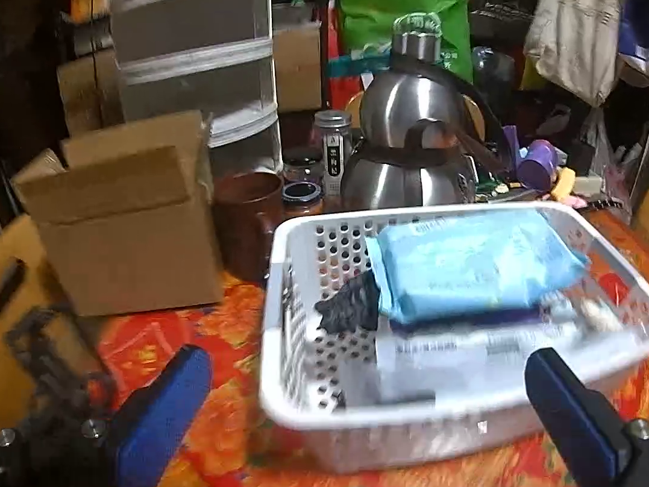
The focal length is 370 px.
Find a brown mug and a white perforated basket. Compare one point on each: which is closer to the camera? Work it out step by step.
Brown mug: at (249, 211), depth ~ 39.7 cm
White perforated basket: at (319, 252), depth ~ 35.2 cm
Depths: 35.2 < 39.7
Closer to the camera: white perforated basket
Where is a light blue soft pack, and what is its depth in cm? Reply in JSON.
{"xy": [493, 260], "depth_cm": 24.3}
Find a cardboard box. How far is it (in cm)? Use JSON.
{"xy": [125, 225], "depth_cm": 32.0}
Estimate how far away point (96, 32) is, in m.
0.680
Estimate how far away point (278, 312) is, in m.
0.237
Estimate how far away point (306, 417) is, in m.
0.172
